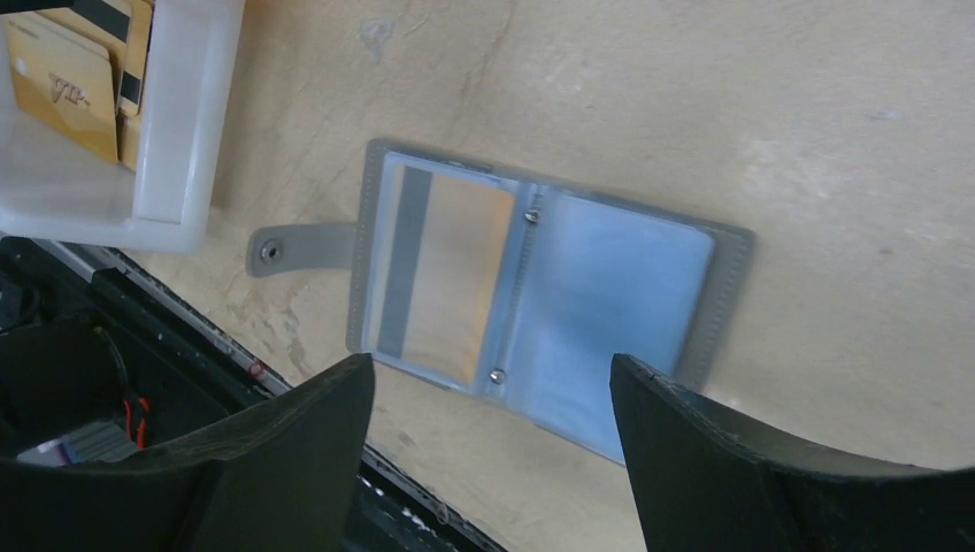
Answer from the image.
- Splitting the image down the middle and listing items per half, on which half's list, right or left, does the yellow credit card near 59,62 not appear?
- Right.
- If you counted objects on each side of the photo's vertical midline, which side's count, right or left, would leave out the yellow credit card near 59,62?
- Right.
